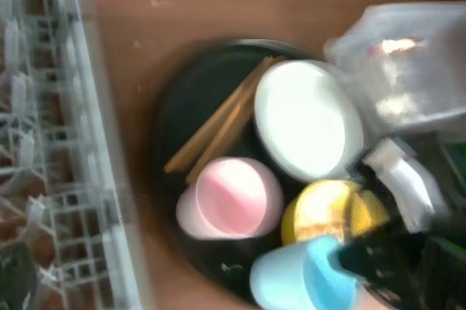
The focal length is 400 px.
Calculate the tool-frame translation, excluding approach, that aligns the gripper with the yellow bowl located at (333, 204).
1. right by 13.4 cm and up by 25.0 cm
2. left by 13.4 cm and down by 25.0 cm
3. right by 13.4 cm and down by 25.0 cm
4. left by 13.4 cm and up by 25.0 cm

3. right by 13.4 cm and down by 25.0 cm

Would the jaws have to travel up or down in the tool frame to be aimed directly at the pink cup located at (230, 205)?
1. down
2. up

1. down

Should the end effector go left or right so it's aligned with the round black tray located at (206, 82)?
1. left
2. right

1. left

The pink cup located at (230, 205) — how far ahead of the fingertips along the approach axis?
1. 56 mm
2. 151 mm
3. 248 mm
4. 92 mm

3. 248 mm

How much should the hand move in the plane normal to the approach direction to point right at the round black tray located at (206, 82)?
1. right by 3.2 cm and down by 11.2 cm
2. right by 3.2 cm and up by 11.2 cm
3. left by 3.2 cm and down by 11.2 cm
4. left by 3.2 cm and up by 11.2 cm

3. left by 3.2 cm and down by 11.2 cm

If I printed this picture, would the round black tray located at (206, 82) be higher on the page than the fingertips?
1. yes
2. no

1. yes

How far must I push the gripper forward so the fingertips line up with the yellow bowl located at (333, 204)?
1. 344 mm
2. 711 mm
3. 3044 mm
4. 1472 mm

1. 344 mm

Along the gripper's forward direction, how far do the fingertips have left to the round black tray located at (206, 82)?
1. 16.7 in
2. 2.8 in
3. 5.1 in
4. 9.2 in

1. 16.7 in

